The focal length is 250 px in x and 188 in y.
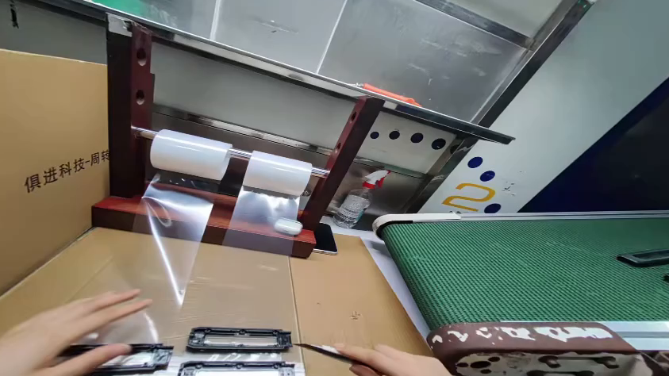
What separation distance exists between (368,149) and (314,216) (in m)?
0.325

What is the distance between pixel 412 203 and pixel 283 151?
44.7cm

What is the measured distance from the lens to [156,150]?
0.372 meters

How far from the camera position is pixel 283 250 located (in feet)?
1.413

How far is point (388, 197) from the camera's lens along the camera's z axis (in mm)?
786

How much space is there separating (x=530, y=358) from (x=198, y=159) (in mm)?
565

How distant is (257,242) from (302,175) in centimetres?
18.2

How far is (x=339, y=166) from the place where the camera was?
0.458m

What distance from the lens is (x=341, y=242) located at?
617mm

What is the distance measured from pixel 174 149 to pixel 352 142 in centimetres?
29.3

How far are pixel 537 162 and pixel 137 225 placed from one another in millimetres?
1034

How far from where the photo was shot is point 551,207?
95.4 centimetres

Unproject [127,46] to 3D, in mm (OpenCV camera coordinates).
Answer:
(-267, -241, 309)

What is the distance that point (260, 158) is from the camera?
427mm

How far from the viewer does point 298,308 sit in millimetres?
359

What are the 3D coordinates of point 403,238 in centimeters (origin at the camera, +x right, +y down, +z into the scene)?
(15.0, 14.9, 55.9)

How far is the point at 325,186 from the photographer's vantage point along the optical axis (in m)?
0.470

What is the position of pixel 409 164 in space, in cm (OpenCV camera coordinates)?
(20.9, -8.6, 74.7)
